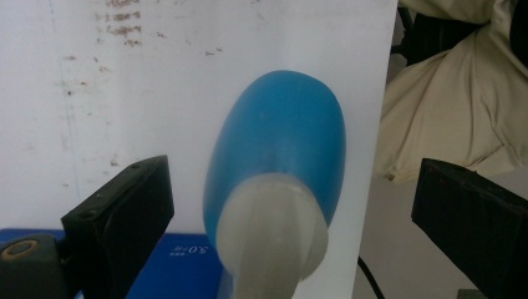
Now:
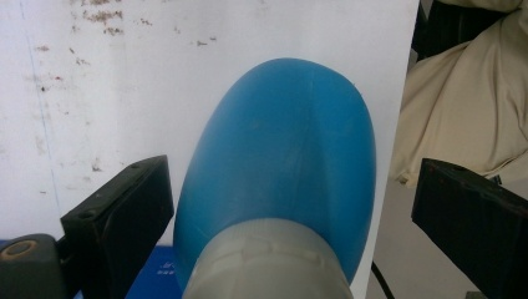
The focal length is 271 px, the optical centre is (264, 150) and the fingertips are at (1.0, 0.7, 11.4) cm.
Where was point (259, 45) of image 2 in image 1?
[259, 55]
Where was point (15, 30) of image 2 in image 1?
[48, 42]
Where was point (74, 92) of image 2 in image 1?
[96, 96]
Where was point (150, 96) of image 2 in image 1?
[162, 99]
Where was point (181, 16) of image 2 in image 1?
[192, 30]
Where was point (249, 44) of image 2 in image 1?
[251, 54]
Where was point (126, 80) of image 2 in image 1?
[142, 85]
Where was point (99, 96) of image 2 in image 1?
[118, 99]
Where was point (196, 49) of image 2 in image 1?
[204, 58]
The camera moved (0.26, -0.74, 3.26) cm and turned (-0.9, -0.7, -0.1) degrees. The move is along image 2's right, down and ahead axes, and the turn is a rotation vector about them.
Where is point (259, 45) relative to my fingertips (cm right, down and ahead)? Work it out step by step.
In image 1: (259, 55)
Lens distortion: small
Without the rotation = (259, 55) rotated by (0.9, 0.7, 0.1) degrees = (262, 50)
Parallax in y = 50 - 45 = 5 px, too small to triangulate
Depth by eye: about 22.1 cm
Right of the camera = (x - centre x) * depth / focal length = (259 - 264) * 22.1 / 271 = -0.4 cm
Down from the camera = (y - centre y) * depth / focal length = (45 - 150) * 22.1 / 271 = -8.6 cm
From the fingertips = (right, down, depth) - fingertips = (-0.4, -8.6, 22.1) - (1.0, 0.7, 11.4) = (-1.4, -9.3, 10.7) cm
Between the fingers? no
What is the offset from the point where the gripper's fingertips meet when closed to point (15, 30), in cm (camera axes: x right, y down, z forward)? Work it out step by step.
In image 1: (48, 42)
Lens distortion: small
Without the rotation = (48, 42) rotated by (0.9, 0.7, 0.1) degrees = (52, 38)
Parallax in x = 52 - 15 = 37 px
Pixels from centre = 52 - 264 = -212 px
Depth = (focal length * move right - pixels from centre * move ahead) / parallax = (271 * 0.26 - (-212) * 3.26) / 37 = (70.46 - (-691.12)) / 37 = 761.58 / 37 = 20.6 cm
Right of the camera = (x - centre x) * depth / focal length = (15 - 264) * 20.6 / 271 = -18.9 cm
Down from the camera = (y - centre y) * depth / focal length = (30 - 150) * 20.6 / 271 = -9.1 cm
From the fingertips = (right, down, depth) - fingertips = (-18.9, -9.1, 20.6) - (1.0, 0.7, 11.4) = (-19.9, -9.8, 9.2) cm
Between the fingers? no
